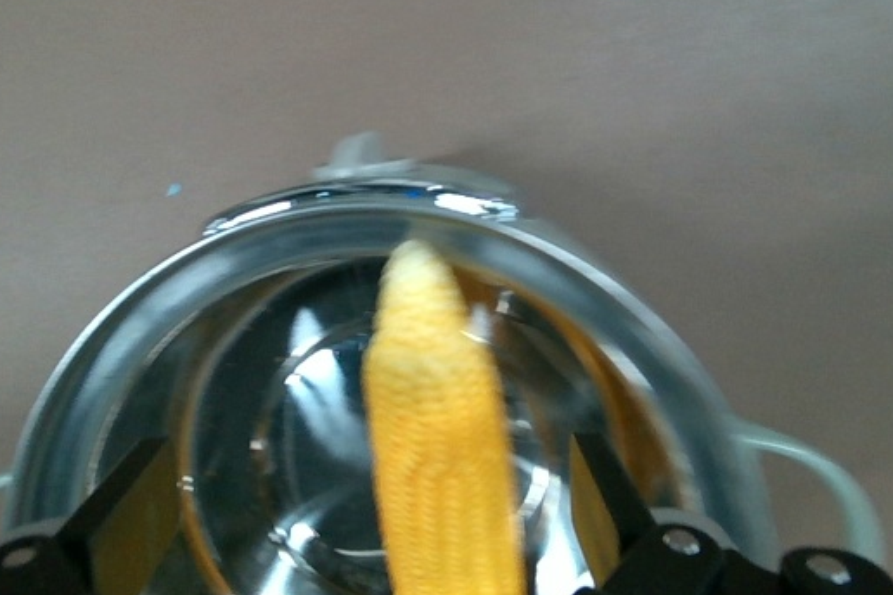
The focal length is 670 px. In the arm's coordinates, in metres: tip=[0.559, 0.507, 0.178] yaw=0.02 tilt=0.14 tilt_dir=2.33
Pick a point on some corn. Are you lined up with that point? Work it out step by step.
Corn: pixel (445, 493)
Where the gripper would land: (388, 417)
Offset right in the image ≈ 0.016 m
Offset up in the image ≈ -0.021 m
Image right, in the arm's axes = (cos(yaw), sin(yaw)) = (cos(0.02), sin(0.02)) = (1.000, 0.020)
Image up, in the arm's axes = (-sin(yaw), cos(yaw)) = (-0.020, 1.000)
Move = offset right × image right + offset up × image up = 0.016 × (1.000, 0.020) + (-0.021) × (-0.020, 1.000) = (0.016, -0.021) m
New position = tip + move = (0.559, 0.507) + (0.016, -0.021) = (0.575, 0.486) m
Distance to move = √(0.016² + (-0.021)²) = 0.026 m
Lined up (within 0.02 m)? 0.026 ≥ 0.02, so no
